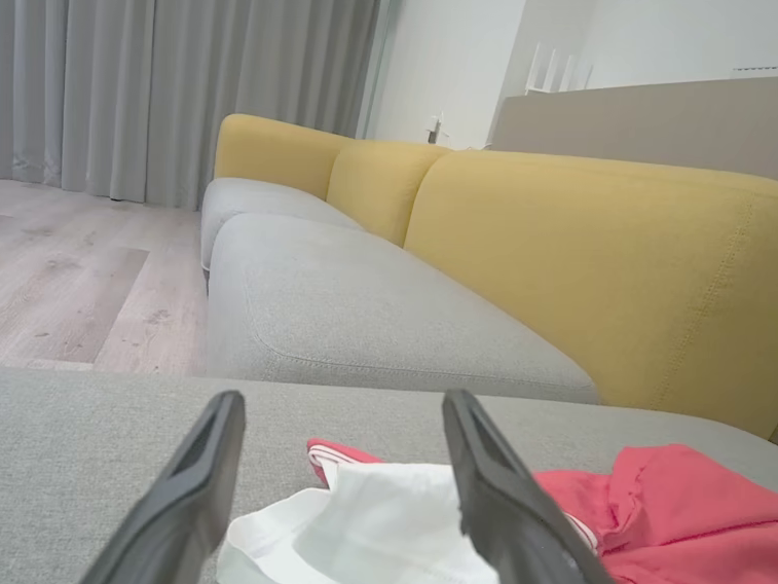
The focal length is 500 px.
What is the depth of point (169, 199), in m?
3.369
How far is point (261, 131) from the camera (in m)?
2.563
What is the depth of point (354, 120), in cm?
345.7
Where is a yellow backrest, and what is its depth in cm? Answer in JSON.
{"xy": [671, 267], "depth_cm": 71.8}
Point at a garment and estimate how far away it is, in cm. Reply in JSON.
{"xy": [748, 568], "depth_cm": 26.3}
